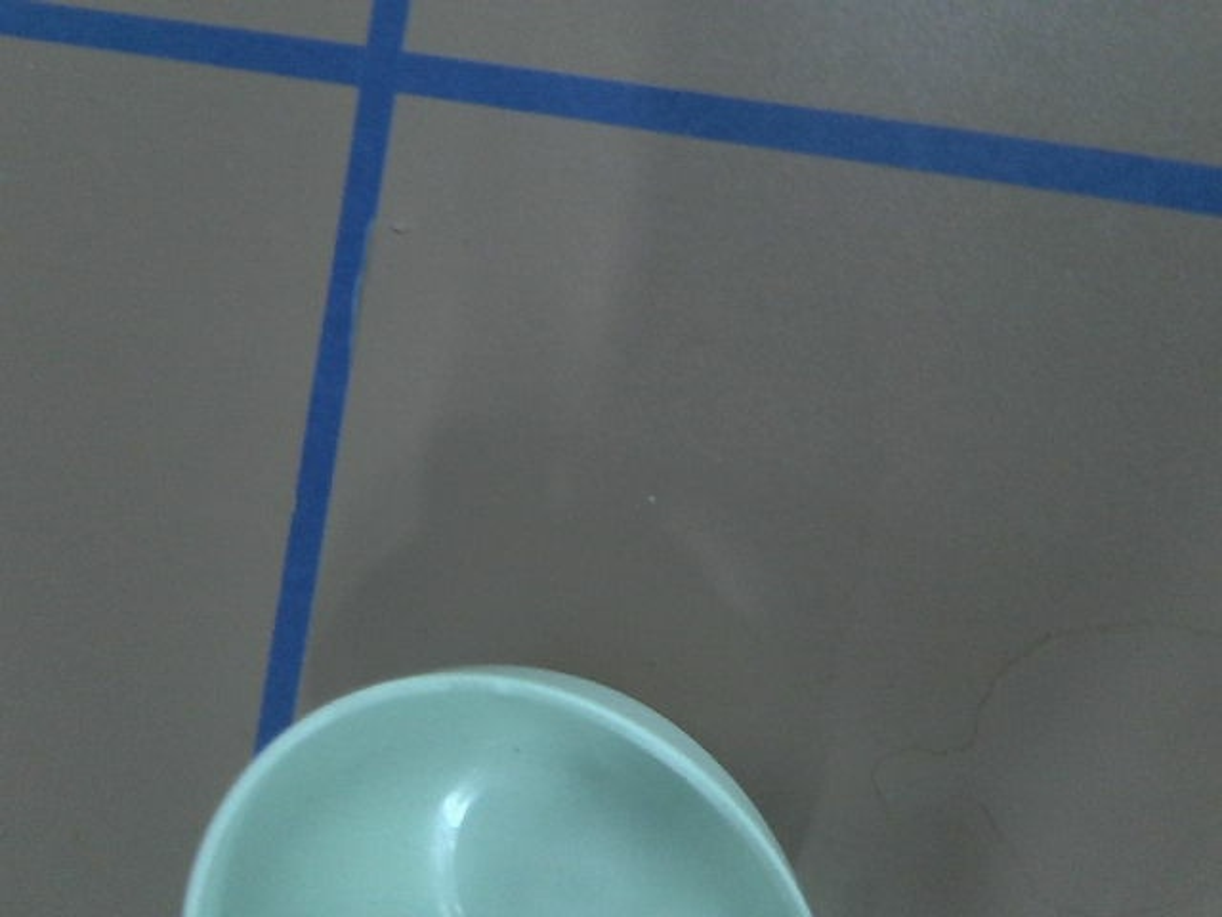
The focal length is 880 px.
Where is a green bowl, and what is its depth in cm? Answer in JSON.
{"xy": [468, 791], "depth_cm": 22.1}
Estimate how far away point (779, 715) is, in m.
0.212
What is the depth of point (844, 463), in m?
0.206
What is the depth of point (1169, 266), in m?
0.190
